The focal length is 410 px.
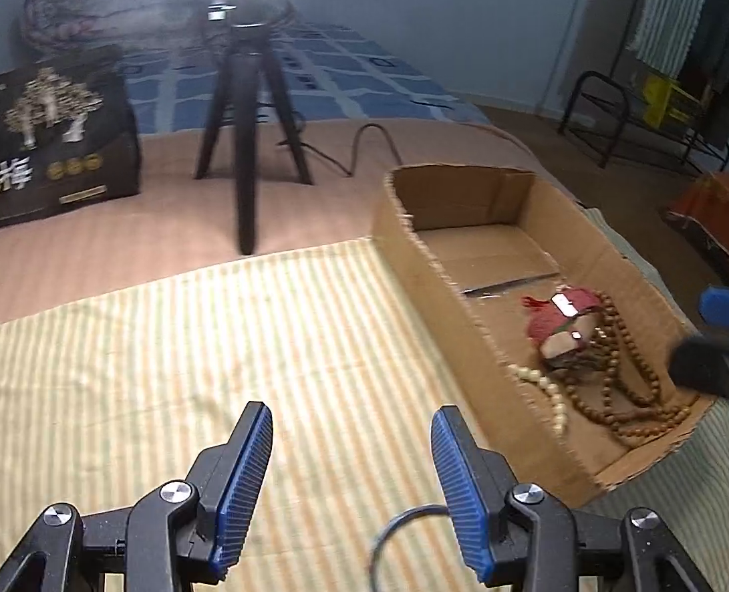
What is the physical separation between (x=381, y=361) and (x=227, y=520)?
0.620 feet

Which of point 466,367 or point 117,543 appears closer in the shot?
point 117,543

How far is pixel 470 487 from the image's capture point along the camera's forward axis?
0.083 m

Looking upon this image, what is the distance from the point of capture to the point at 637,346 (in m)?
0.277

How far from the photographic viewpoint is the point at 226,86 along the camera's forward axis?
30.1 cm

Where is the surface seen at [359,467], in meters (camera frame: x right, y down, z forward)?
(-0.002, 0.090, 0.204)

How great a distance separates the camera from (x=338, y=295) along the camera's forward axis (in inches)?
11.38

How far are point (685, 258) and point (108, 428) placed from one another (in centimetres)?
165.5

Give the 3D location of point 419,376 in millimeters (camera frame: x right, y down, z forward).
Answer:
(35, 50, 251)

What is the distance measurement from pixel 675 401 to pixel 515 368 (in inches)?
5.58

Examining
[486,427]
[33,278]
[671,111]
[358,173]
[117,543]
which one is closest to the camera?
[117,543]

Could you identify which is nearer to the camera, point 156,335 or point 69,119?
point 156,335

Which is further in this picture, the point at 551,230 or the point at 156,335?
the point at 551,230

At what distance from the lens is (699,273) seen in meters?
1.122

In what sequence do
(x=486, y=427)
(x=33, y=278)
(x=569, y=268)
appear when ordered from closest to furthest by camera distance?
(x=486, y=427) < (x=33, y=278) < (x=569, y=268)

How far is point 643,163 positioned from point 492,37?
1097mm

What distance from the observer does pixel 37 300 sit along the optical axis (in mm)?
238

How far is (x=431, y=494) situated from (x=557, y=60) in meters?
2.219

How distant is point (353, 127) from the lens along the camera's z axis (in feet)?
1.667

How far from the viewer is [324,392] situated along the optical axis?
233 millimetres

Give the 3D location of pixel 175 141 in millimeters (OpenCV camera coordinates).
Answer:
(-220, -184, 425)

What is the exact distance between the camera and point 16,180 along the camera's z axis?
0.267 m

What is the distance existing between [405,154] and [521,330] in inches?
10.89
